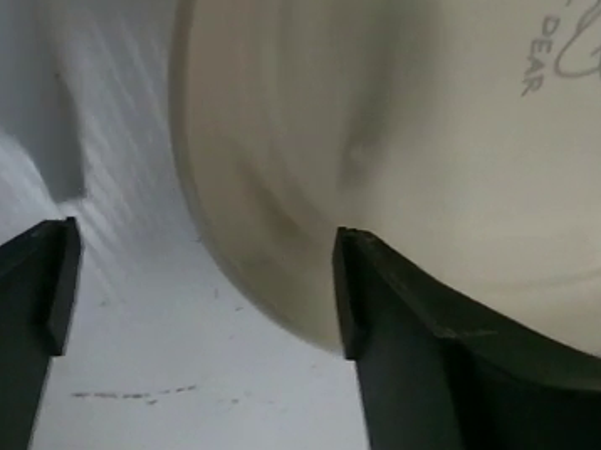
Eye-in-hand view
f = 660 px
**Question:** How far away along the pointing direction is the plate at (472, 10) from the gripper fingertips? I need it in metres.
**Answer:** 0.024 m

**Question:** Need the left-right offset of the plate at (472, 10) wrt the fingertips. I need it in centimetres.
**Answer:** right: 5.4 cm

